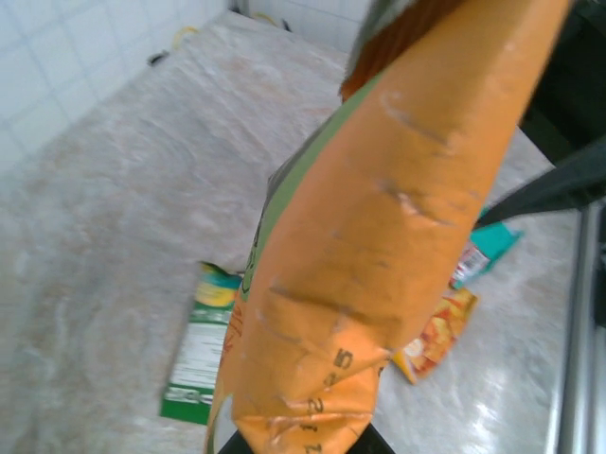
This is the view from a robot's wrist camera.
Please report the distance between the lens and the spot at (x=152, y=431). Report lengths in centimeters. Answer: 33.8 cm
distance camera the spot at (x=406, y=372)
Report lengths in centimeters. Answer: 37.1 cm
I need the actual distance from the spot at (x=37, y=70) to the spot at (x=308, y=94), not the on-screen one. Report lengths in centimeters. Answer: 38.8 cm
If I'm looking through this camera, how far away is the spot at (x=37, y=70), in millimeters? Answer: 493 mm
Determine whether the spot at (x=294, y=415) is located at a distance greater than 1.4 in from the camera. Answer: yes
